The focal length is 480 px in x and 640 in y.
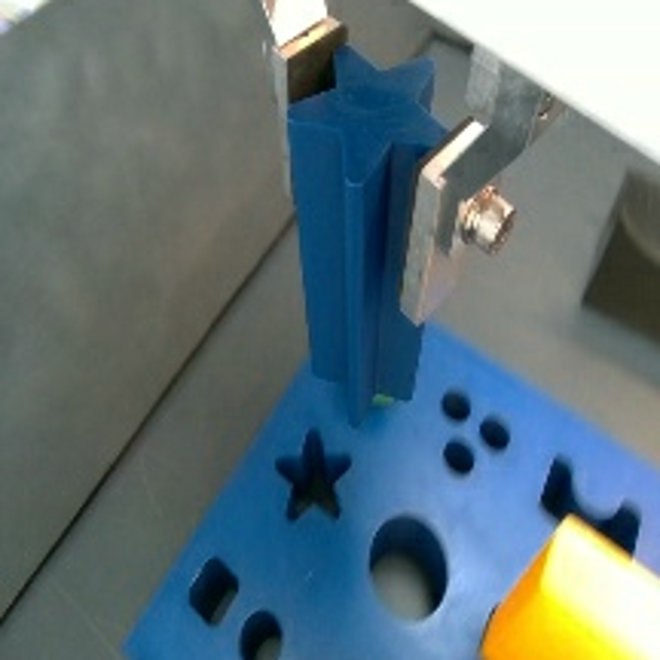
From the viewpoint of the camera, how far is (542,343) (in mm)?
384

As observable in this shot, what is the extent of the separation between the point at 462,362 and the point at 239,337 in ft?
0.591

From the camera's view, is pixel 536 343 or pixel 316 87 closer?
pixel 316 87

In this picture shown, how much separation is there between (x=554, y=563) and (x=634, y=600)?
0.082 ft

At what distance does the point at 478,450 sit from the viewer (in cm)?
28.9

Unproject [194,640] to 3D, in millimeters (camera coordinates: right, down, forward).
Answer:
(-70, 120, 246)

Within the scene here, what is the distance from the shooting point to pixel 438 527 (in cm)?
26.9

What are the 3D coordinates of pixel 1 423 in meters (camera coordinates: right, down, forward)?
(-0.206, 0.044, 0.299)

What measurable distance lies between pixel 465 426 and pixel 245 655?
162mm

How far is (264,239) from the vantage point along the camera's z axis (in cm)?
42.9

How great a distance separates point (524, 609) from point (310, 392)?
166 millimetres

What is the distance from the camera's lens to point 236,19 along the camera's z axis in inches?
16.50

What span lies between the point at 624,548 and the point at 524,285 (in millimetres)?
185

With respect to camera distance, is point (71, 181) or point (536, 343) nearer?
point (71, 181)

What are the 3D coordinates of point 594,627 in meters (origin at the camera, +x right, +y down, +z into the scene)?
(0.086, 0.073, 0.153)

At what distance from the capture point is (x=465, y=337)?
0.388m

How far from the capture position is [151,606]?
0.255 meters

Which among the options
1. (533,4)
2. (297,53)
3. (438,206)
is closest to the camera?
(533,4)

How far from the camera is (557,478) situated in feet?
0.971

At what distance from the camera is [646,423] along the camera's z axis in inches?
13.74

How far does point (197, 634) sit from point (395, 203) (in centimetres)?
20.5

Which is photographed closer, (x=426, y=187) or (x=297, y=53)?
(x=426, y=187)

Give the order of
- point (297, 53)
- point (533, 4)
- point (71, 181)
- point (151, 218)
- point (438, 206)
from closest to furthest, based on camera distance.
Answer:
1. point (533, 4)
2. point (438, 206)
3. point (297, 53)
4. point (71, 181)
5. point (151, 218)
